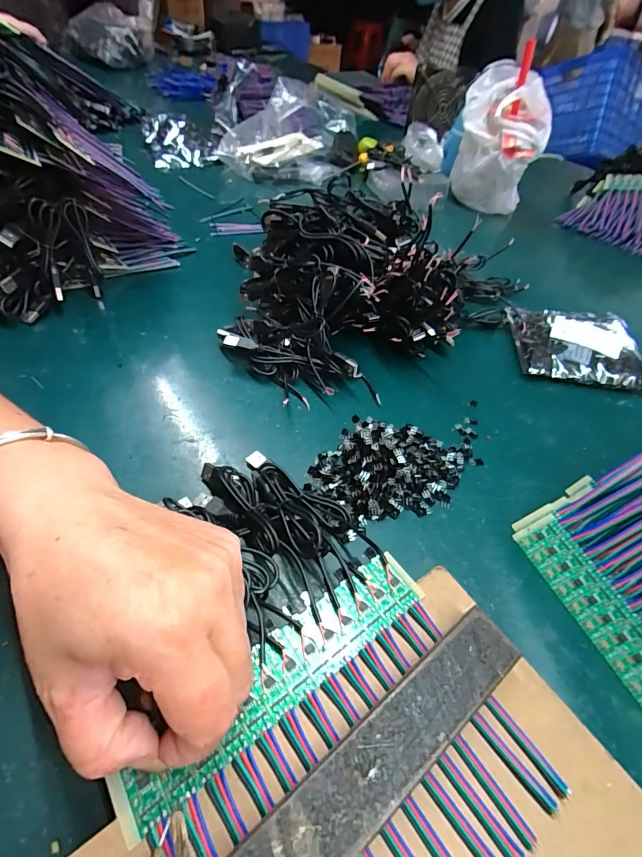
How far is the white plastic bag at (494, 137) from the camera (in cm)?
65.6
